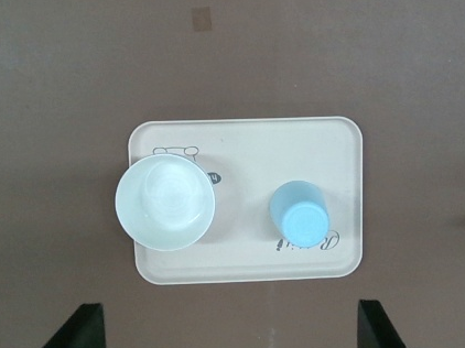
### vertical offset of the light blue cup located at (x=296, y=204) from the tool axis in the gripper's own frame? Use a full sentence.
The gripper's vertical error to the light blue cup located at (x=296, y=204), expressed in its own frame, is 3.1 centimeters down.

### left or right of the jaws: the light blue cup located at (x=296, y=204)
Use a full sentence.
To grasp the light blue cup located at (x=296, y=204), the jaws have to slide right.

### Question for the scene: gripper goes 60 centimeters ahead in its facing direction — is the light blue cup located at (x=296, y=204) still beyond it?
no

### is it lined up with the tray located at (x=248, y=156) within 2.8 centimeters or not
yes

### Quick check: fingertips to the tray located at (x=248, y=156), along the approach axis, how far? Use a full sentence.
The gripper's remaining advance to be level with the tray located at (x=248, y=156) is 40.7 centimeters.

